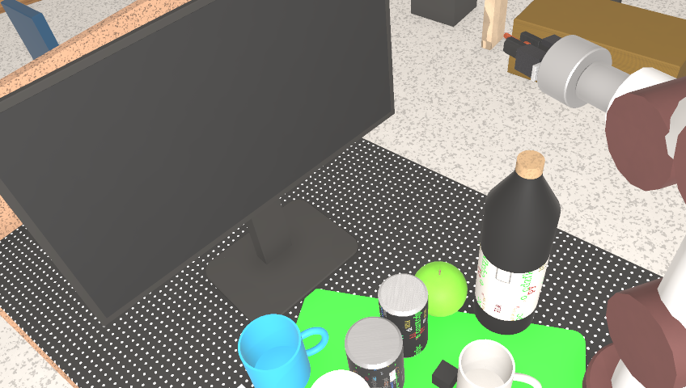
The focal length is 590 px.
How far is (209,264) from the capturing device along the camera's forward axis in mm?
983

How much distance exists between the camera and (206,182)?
2.520 ft

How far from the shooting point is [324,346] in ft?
2.752

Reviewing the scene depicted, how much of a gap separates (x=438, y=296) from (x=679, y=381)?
0.323m

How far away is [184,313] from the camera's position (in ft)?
3.069

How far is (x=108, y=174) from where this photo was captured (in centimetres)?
65.7

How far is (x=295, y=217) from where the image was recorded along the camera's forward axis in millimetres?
1035

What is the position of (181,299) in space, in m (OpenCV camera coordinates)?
(-0.260, 0.170, 0.954)

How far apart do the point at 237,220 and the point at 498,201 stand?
1.211 feet

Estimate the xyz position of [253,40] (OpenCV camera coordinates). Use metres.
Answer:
(-0.107, -0.184, 0.706)

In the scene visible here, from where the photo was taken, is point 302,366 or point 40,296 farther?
point 40,296

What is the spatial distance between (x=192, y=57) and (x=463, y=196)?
1.836ft

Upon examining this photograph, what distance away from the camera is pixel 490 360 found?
79.6cm

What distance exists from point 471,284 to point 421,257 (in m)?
0.093

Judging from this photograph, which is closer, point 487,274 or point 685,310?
point 685,310

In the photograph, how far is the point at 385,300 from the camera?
0.771 meters

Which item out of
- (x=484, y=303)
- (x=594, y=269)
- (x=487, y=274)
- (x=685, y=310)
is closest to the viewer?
(x=685, y=310)

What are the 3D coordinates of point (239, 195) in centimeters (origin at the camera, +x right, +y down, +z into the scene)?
(-14.4, 0.2, 82.5)

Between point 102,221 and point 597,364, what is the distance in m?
0.646

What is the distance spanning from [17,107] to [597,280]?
801 mm

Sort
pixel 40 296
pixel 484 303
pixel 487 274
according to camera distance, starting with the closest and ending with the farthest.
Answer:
pixel 487 274 < pixel 484 303 < pixel 40 296

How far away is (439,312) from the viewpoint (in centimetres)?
84.5

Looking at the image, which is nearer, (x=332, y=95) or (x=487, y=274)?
(x=487, y=274)
